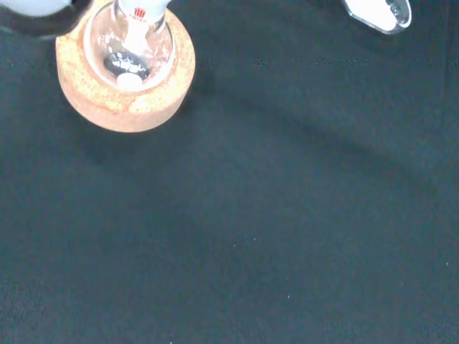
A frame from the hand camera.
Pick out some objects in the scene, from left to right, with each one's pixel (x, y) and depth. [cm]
1. round cork stand: [108, 107]; 24.3 cm
2. clear glass flask: [129, 44]; 23.9 cm

